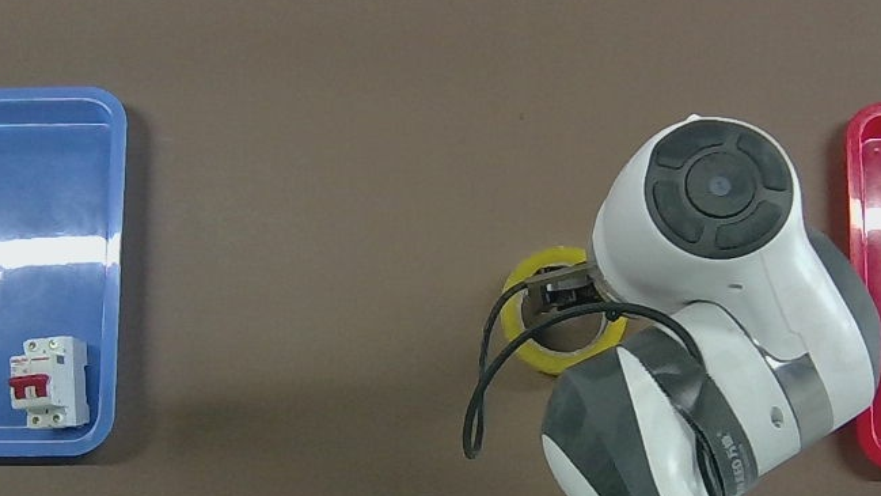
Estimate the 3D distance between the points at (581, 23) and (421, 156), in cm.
19.9
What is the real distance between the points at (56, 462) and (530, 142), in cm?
52.0
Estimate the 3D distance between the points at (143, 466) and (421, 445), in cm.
25.3
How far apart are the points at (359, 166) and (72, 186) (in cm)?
26.6
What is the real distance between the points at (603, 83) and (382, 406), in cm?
36.8
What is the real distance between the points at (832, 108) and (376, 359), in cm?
48.9
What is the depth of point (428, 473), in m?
0.844
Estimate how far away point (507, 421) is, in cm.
84.4
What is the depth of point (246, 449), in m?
0.845
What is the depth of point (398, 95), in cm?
88.2
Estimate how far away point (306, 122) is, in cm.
87.9
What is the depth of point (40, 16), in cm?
88.6
